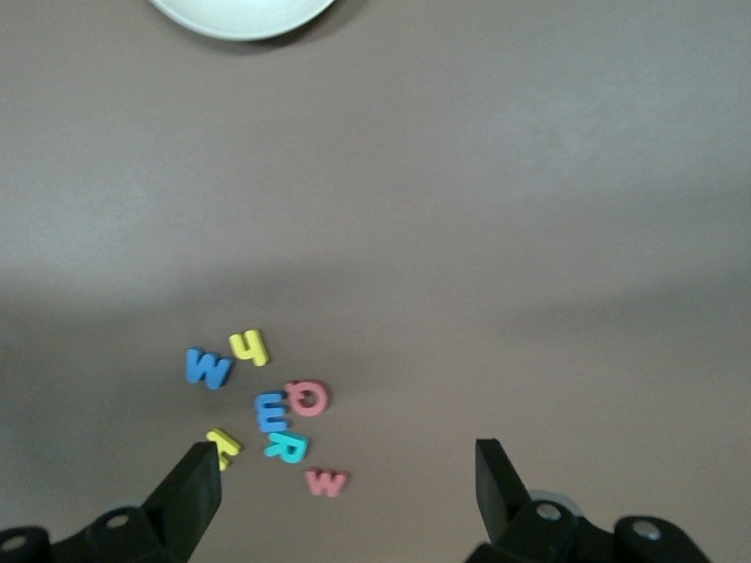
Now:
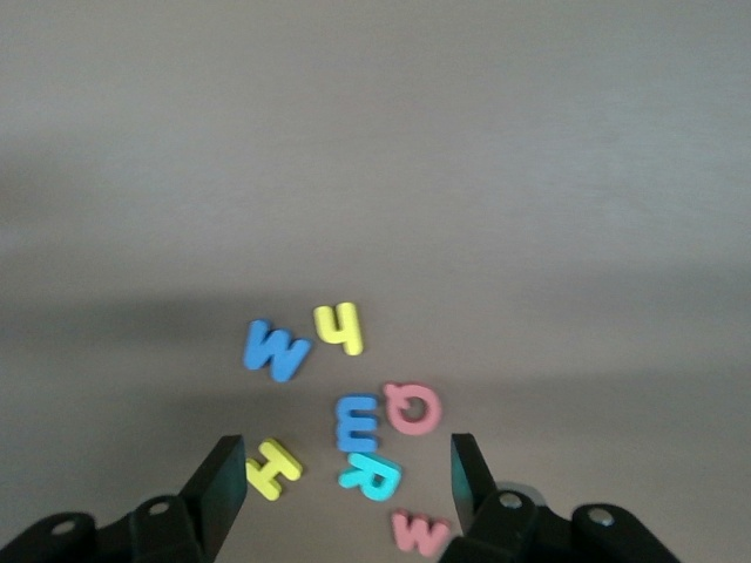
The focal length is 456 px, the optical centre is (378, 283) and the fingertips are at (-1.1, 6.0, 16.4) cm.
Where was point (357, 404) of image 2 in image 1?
[269, 399]
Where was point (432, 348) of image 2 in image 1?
[315, 355]
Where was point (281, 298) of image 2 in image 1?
[206, 331]
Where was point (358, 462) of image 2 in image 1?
[276, 438]
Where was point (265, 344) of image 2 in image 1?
[199, 364]
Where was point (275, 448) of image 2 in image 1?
[218, 434]
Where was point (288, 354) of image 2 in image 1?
[216, 370]
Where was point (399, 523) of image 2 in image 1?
[311, 477]
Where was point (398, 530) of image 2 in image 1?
[310, 482]
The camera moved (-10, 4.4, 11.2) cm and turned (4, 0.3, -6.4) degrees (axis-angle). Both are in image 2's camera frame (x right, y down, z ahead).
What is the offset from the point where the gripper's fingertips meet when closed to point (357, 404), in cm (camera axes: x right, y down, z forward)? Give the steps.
Match in image 1: (269, 399)
Lens distortion: small
Corrected for the turn = (269, 399) rotated by (-4, -0.3, 6.4) degrees = (250, 420)
Parallax in x = 250 - 357 = -107 px
Pixels from centre = 250 - 378 = -128 px
Depth = (focal length * move right - pixels from centre * move ahead) / parallax = (456 * (-10) - (-128) * 11.2) / (-107) = (-4560 - (-1433.6)) / (-107) = -3126.4 / (-107) = 29.2 cm
Right of the camera = (x - centre x) * depth / focal length = (357 - 378) * 29.2 / 456 = -1.3 cm
Down from the camera = (y - centre y) * depth / focal length = (404 - 283) * 29.2 / 456 = 7.7 cm
Offset = (right, down, depth) - fingertips = (-1.3, 7.7, 29.2) - (-1.1, 6.0, 16.4) = (-0.2, 1.7, 12.8) cm
Is that point where the fingertips would close? no
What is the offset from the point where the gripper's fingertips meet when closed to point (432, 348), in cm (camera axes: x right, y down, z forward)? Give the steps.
Match in image 1: (315, 355)
Lens distortion: small
Corrected for the turn = (315, 355) rotated by (-4, -0.3, 6.4) degrees = (302, 380)
Parallax in x = 302 - 432 = -130 px
Pixels from centre = 302 - 378 = -76 px
Depth = (focal length * move right - pixels from centre * move ahead) / parallax = (456 * (-10) - (-76) * 11.2) / (-130) = (-4560 - (-851.2)) / (-130) = -3708.8 / (-130) = 28.5 cm
Right of the camera = (x - centre x) * depth / focal length = (432 - 378) * 28.5 / 456 = 3.4 cm
Down from the camera = (y - centre y) * depth / focal length = (348 - 283) * 28.5 / 456 = 4.1 cm
Offset = (right, down, depth) - fingertips = (3.4, 4.1, 28.5) - (-1.1, 6.0, 16.4) = (4.5, -1.9, 12.1) cm
Is that point where the fingertips would close? no
